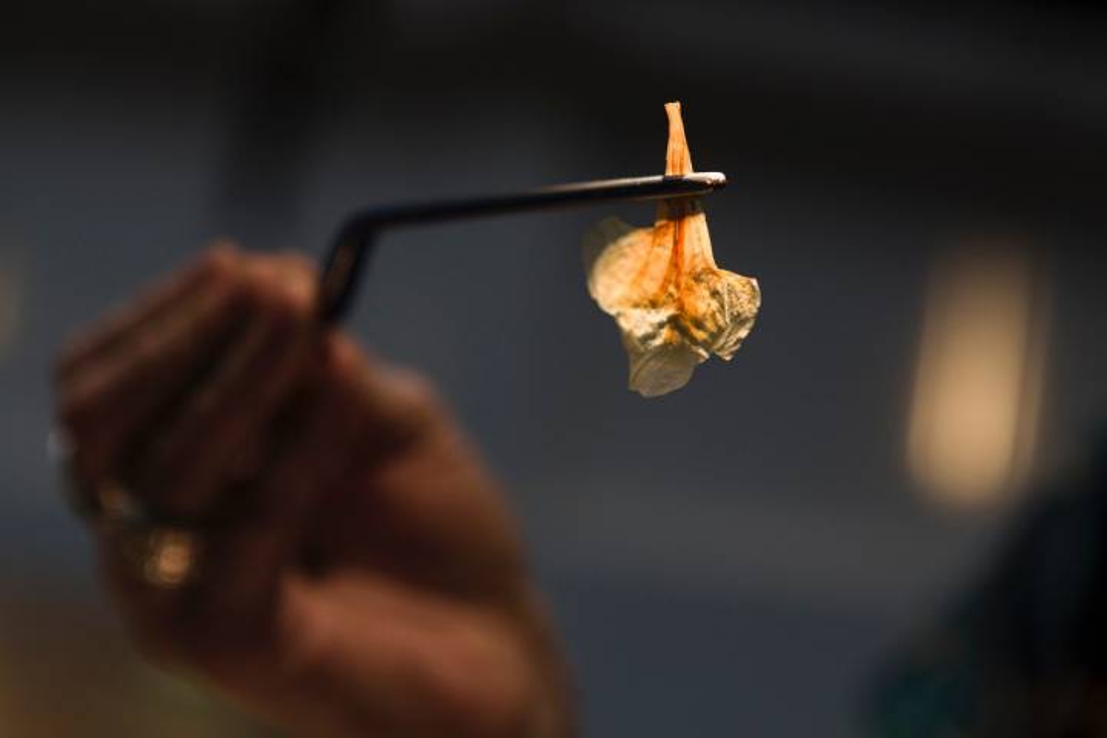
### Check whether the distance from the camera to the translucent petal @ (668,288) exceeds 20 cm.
Yes

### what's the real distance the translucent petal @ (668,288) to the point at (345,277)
roughly 14.6 cm

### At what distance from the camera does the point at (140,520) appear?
It's 48.9 cm away.

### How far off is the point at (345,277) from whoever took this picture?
Roughly 47.4 cm from the viewpoint.

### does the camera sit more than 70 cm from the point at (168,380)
No

